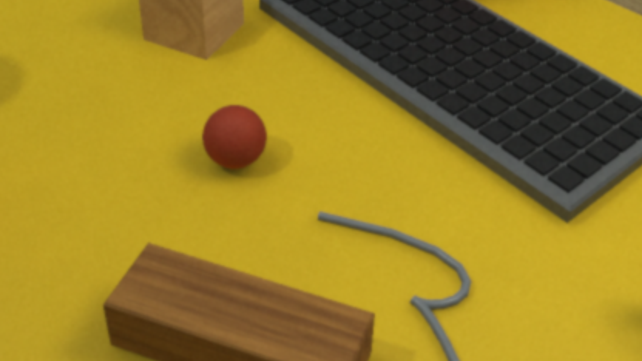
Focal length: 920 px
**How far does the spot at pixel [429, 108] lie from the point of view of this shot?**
0.613 m

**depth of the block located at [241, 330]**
0.455 m

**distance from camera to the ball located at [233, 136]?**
0.559 m

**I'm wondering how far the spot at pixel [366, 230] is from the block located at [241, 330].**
0.120 m

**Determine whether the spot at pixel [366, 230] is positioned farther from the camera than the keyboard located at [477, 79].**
no

